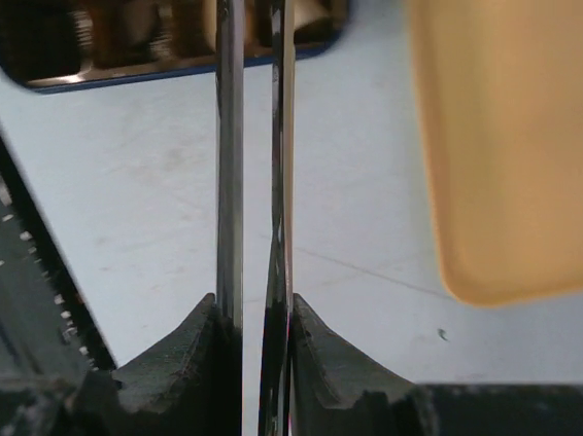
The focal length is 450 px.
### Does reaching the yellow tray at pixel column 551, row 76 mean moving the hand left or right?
Right.

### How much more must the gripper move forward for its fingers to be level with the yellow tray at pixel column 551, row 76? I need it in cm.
16.1 centimeters.

